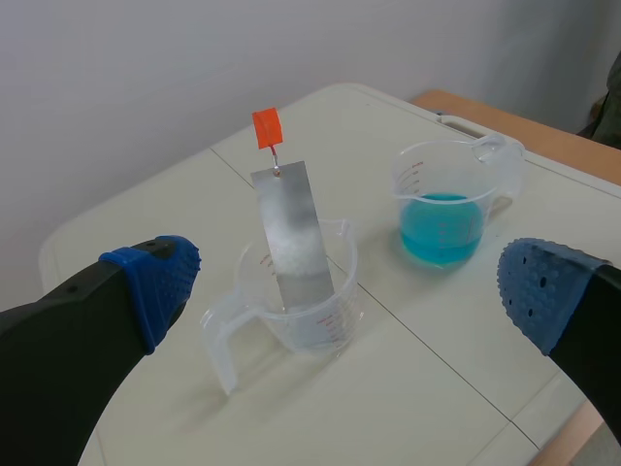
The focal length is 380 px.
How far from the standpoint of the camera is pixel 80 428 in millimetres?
74

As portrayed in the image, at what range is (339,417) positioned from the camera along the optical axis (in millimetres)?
291

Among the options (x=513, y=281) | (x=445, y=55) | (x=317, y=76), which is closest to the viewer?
(x=513, y=281)

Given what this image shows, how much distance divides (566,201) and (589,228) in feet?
0.14

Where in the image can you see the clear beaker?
[329,329]

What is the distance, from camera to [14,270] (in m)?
0.68

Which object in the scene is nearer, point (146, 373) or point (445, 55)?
point (146, 373)

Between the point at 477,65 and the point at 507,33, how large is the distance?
13.7cm

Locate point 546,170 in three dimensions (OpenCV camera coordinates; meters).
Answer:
(0.267, -0.081, 0.433)

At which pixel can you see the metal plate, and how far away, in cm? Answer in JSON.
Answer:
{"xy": [292, 234], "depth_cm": 31.4}

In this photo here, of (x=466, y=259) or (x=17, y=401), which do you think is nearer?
(x=17, y=401)

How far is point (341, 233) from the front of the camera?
16.67 inches

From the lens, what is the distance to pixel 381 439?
27.4 cm

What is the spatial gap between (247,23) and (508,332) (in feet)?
2.21

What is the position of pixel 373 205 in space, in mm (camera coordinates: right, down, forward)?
(70, -42, 453)

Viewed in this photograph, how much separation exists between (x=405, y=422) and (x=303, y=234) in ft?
0.53

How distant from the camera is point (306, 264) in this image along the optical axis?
0.32 m

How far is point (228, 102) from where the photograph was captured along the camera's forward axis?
2.473 ft

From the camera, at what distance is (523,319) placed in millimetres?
96
